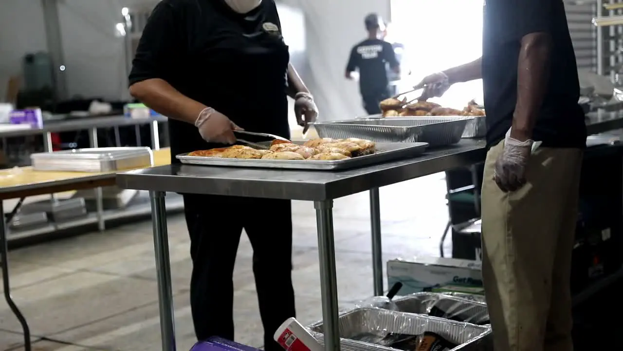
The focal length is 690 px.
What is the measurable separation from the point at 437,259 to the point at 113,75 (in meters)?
7.34

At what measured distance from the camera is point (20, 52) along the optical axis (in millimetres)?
8539

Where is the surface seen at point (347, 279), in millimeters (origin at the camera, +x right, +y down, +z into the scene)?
(223, 639, 4227)

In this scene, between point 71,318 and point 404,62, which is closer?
point 71,318

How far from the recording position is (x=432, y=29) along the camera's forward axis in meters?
9.82

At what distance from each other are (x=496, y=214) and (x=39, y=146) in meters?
5.34

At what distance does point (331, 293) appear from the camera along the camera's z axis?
1.65 m

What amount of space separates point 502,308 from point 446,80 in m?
0.99

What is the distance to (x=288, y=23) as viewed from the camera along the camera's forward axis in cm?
1016

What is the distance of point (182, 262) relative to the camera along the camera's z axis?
16.2ft

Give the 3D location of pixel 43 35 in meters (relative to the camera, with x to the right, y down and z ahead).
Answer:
(-3.47, -1.81, 8.91)

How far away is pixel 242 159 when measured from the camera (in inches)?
73.9

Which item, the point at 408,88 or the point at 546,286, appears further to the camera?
the point at 408,88

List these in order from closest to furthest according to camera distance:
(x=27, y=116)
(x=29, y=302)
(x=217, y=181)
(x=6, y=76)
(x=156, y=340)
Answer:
1. (x=217, y=181)
2. (x=156, y=340)
3. (x=29, y=302)
4. (x=27, y=116)
5. (x=6, y=76)

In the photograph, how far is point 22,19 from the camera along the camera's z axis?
855 cm

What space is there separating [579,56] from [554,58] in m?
3.59

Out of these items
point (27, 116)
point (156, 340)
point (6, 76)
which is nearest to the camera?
point (156, 340)

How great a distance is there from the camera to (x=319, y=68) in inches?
418

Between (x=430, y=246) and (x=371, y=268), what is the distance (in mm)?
676

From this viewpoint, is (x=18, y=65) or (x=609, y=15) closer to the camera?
(x=609, y=15)

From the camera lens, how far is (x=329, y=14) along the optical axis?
34.3 ft

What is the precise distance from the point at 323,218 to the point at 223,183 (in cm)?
28

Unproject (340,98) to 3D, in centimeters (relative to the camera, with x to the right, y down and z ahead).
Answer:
(44, -118, 1052)
